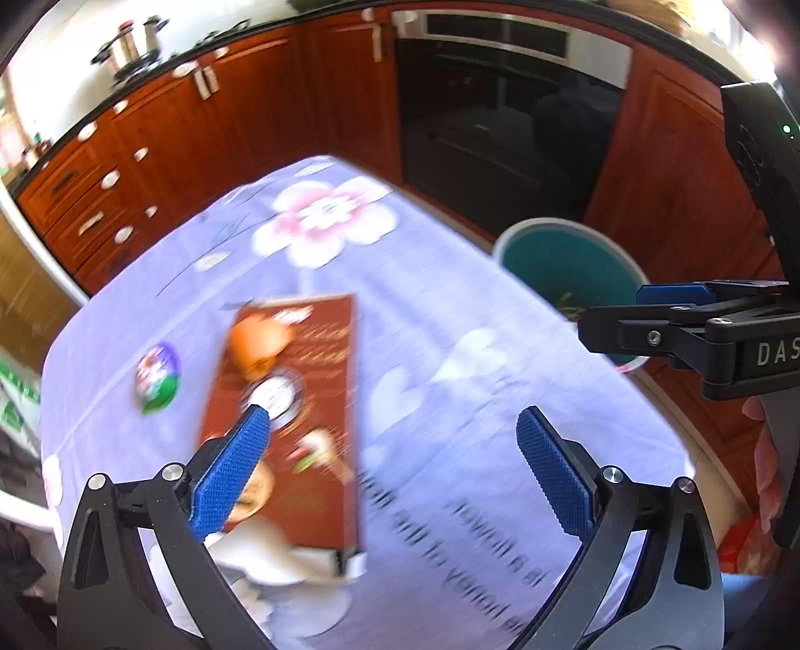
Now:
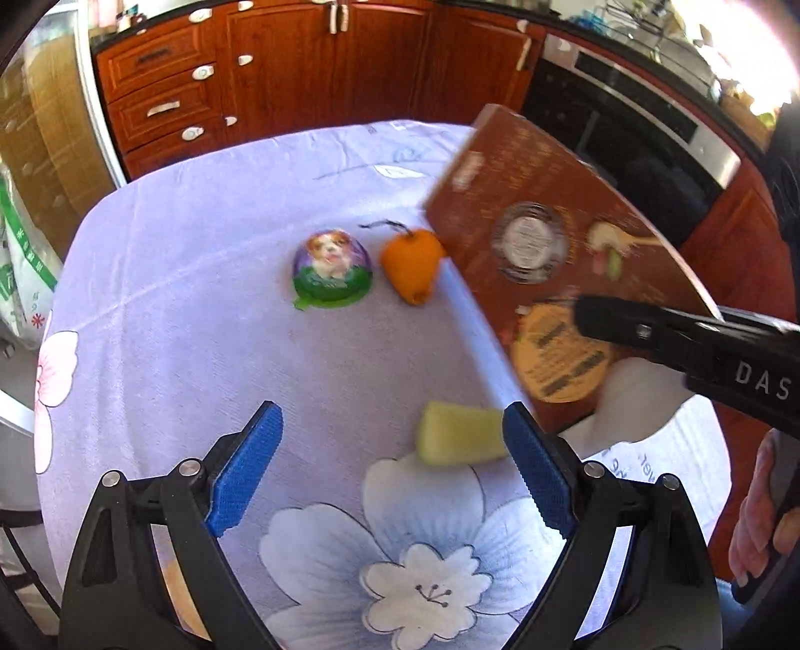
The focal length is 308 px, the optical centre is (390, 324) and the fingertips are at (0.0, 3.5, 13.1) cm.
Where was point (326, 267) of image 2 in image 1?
[143, 387]
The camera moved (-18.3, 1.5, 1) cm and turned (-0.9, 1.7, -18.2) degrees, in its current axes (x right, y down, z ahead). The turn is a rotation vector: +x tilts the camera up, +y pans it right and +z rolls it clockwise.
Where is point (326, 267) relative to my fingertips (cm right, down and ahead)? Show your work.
Same point in image 1: (143, 387)
Lens distortion: too large to triangulate
Depth ≈ 17.7 cm
Right of the camera ≈ -3.8 cm
Down from the camera ≈ -3.4 cm
From the fingertips = (right, down, depth) - fingertips = (-3.8, -3.4, 17.7) - (0.0, 3.5, 13.1) = (-3.8, -6.9, 4.6) cm
Would the fingertips close on that exact spot? no
